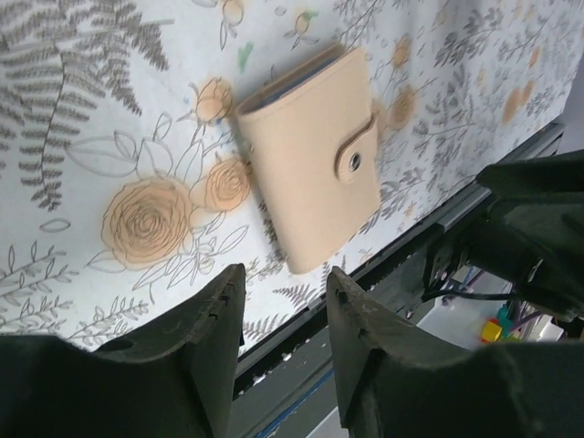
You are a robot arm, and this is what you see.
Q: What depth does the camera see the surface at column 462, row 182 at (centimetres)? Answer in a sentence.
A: The camera sees the surface at column 462, row 182 at a depth of 39.5 cm.
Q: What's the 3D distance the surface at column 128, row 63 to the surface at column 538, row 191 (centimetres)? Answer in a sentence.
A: The estimated distance from the surface at column 538, row 191 to the surface at column 128, row 63 is 23.0 cm.
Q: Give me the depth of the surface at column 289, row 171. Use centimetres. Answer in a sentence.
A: The distance from the camera to the surface at column 289, row 171 is 18.4 cm.
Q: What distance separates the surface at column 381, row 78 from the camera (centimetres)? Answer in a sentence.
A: The z-distance from the camera to the surface at column 381, row 78 is 23.9 cm.
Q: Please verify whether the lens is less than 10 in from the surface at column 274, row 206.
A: Yep.
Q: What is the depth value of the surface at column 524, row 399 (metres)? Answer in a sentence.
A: From the viewpoint of this photo, the surface at column 524, row 399 is 0.031 m away.
